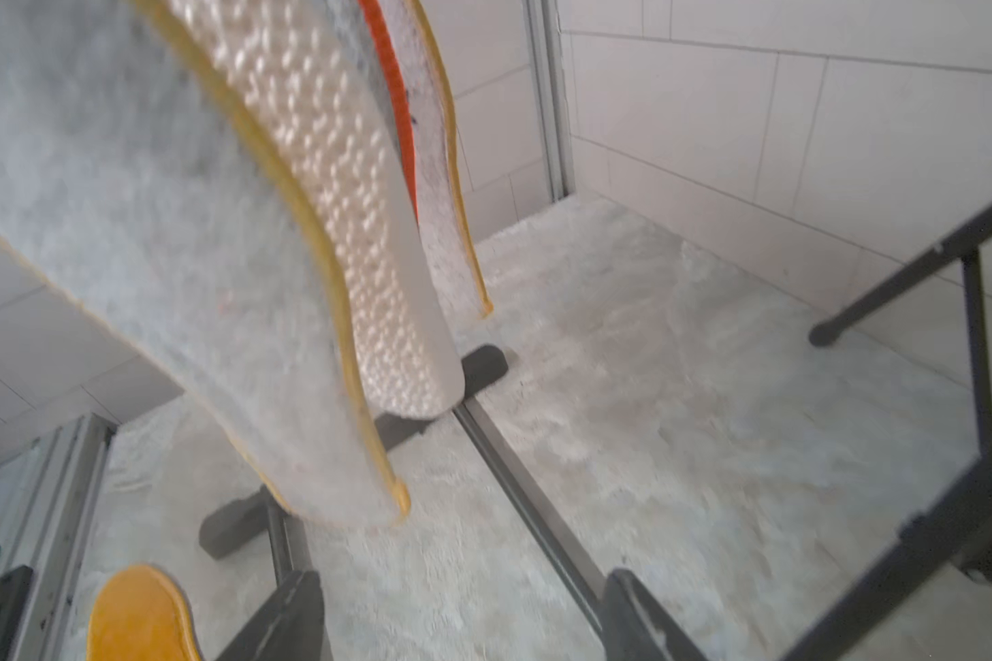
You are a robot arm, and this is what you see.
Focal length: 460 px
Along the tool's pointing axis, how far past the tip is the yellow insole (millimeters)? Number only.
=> 153
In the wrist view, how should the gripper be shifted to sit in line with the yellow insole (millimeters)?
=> left by 254; down by 295
